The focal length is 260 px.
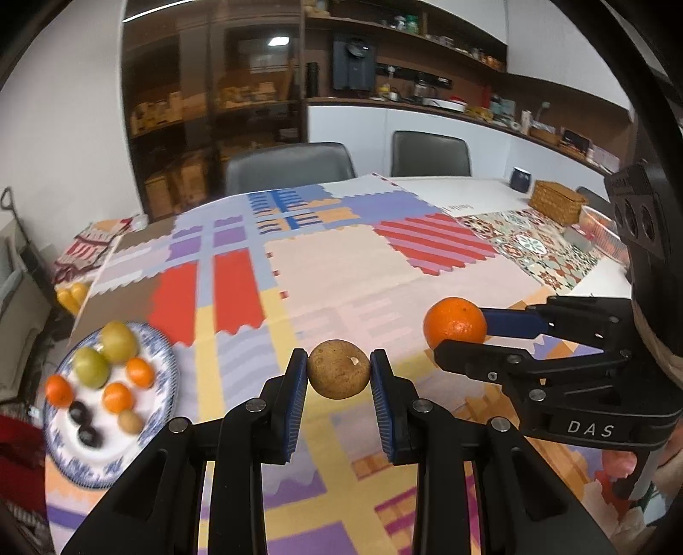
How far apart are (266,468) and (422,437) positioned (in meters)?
0.154

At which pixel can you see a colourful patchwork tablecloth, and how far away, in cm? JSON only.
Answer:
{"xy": [342, 265], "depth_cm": 36.5}

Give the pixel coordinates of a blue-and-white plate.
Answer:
(160,421)

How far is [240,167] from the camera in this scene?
59.8cm

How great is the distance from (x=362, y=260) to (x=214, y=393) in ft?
0.862

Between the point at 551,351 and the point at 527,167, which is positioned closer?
the point at 551,351

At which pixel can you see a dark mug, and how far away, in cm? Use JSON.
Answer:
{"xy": [521, 179], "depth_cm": 75.0}

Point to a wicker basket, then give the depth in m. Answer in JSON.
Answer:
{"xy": [557, 207], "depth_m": 0.562}

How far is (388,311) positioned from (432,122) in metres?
1.331

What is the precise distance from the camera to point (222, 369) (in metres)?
0.231

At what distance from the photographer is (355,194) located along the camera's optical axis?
59.7 cm

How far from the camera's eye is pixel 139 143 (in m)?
0.788

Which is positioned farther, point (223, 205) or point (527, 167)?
point (527, 167)

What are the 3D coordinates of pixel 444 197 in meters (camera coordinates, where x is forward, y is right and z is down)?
(0.618, 0.276, -0.245)

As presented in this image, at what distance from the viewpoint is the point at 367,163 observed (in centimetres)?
117.1

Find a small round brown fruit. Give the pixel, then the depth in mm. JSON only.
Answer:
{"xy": [338, 375], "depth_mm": 109}

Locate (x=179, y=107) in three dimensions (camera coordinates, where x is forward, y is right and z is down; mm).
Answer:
(803, -716, -826)

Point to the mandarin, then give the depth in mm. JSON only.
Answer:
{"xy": [455, 322], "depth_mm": 139}

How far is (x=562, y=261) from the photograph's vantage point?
40.7cm

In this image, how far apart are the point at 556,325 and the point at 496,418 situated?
111 mm

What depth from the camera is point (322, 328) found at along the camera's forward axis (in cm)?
27.7

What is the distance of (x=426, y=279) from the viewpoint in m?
0.344

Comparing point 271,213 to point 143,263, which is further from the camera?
point 271,213
